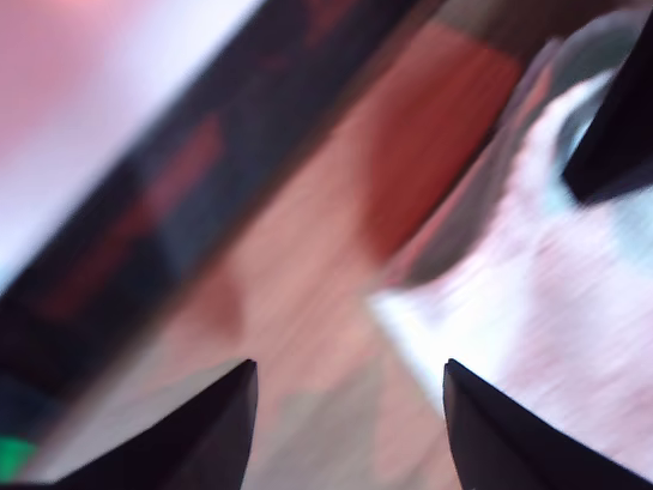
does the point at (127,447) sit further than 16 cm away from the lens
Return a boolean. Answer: False
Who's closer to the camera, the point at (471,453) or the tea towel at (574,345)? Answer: Going with the point at (471,453).
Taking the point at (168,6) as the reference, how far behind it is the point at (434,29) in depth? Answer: I'd say 2.7 cm.
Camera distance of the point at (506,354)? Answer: Depth: 17.0 cm.
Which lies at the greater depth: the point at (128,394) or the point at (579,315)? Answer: the point at (579,315)
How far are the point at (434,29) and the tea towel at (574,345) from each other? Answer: Approximately 11.0 cm.
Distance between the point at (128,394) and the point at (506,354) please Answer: Somewhere around 11.2 cm.
